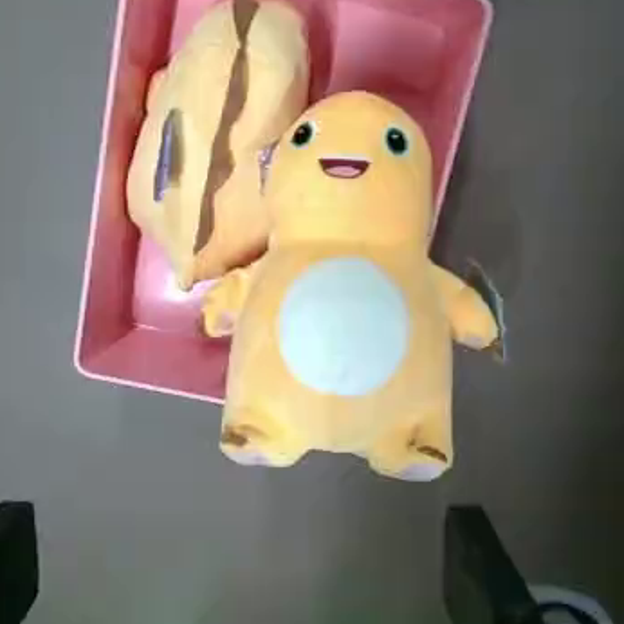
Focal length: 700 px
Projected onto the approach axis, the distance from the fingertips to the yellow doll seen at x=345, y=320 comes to 0.255 metres.
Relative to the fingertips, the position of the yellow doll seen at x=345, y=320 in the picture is higher.
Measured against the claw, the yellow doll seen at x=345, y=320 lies right.
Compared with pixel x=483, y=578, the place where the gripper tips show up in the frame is higher.
